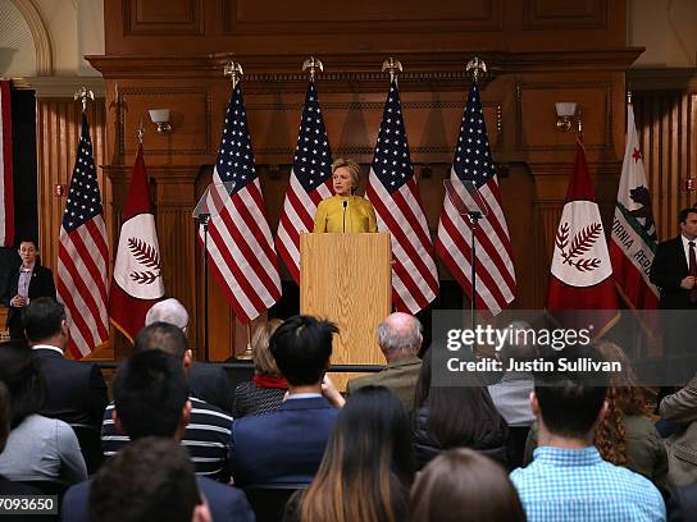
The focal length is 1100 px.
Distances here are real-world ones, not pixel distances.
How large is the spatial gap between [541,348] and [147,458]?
2.55 metres

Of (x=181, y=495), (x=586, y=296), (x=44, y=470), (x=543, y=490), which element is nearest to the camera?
(x=181, y=495)

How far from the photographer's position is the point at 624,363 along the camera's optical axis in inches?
141

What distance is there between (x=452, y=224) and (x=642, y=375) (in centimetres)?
186

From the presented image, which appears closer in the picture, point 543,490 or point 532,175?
point 543,490

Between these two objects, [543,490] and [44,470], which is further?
[44,470]

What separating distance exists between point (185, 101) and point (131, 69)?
51cm

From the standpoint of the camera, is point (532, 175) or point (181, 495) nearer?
point (181, 495)

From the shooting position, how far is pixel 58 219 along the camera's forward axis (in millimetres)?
9937

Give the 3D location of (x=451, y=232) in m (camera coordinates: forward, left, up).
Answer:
(8.45, -0.79, 0.22)

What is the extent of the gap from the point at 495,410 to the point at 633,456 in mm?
455

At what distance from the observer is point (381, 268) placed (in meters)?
6.21

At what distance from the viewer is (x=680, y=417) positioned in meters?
4.38

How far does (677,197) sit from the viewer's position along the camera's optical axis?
944 centimetres

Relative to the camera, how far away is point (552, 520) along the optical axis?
2479 millimetres

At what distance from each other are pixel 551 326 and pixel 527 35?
3706mm

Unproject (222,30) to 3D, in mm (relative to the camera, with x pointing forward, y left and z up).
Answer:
(9161, 1048, 1920)

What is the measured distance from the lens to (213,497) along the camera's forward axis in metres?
2.43

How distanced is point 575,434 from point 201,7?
729cm

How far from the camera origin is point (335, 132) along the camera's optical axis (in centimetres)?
908

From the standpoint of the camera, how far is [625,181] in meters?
8.80

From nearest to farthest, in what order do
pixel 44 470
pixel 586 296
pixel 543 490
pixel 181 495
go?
pixel 181 495 < pixel 543 490 < pixel 44 470 < pixel 586 296

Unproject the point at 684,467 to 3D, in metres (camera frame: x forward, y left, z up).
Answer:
(4.29, -1.32, -0.81)
